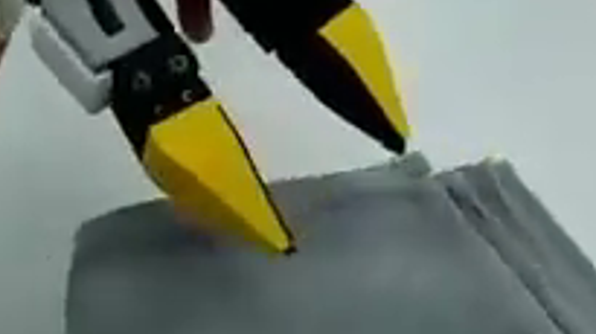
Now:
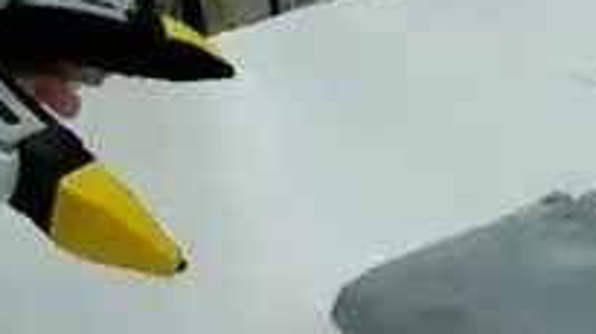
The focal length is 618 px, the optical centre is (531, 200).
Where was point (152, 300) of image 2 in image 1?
hidden
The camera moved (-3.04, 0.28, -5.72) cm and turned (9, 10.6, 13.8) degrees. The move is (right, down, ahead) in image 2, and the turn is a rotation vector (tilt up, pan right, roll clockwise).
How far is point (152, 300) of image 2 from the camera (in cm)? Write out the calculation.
Same point in image 1: hidden, so can't triangulate
Depth by eye ≈ 31.7 cm
